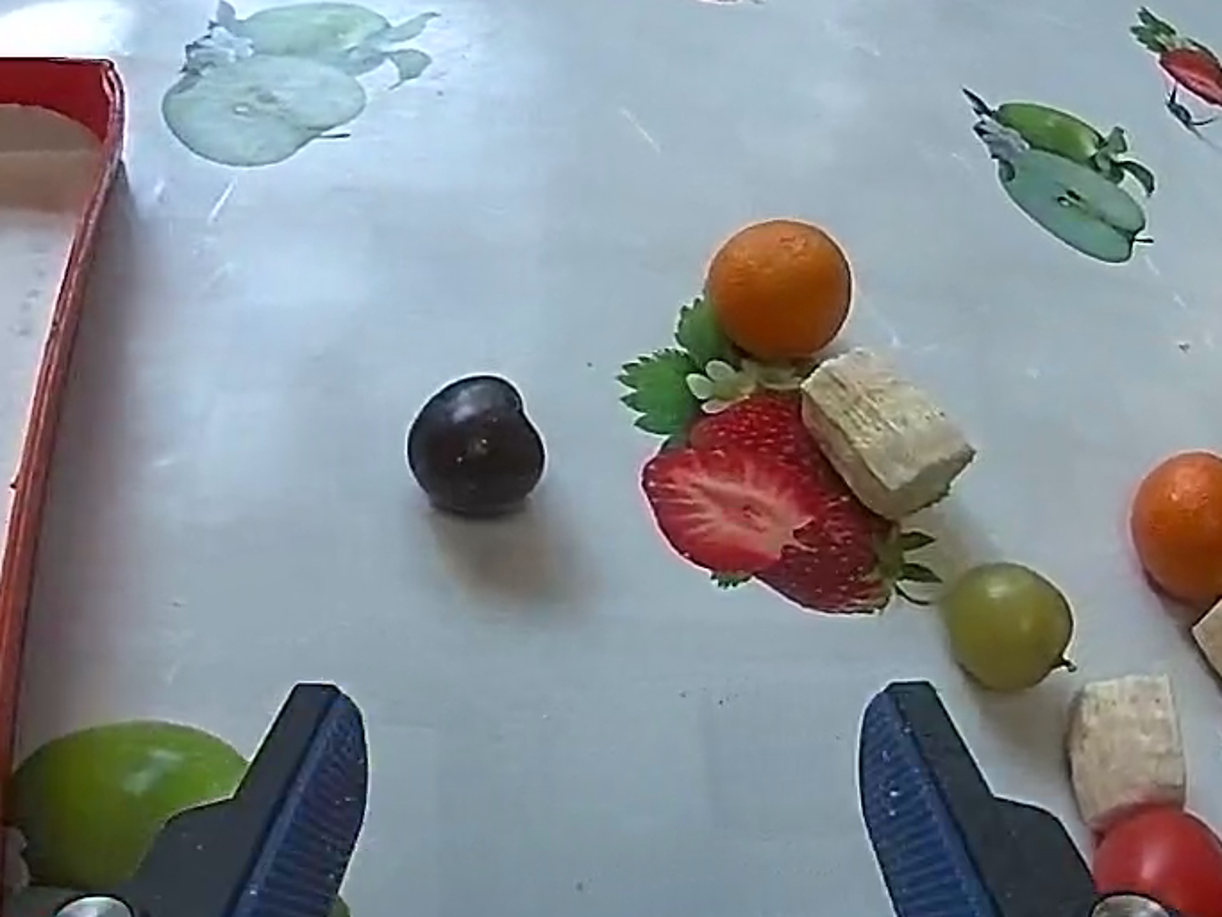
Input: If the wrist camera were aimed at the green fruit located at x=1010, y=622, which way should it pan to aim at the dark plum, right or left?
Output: Left.
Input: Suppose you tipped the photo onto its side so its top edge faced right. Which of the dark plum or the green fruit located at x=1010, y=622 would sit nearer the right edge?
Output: The dark plum.
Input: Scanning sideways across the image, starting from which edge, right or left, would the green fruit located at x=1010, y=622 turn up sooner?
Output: Right.
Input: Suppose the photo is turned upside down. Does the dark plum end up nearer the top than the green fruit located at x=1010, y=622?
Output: No.
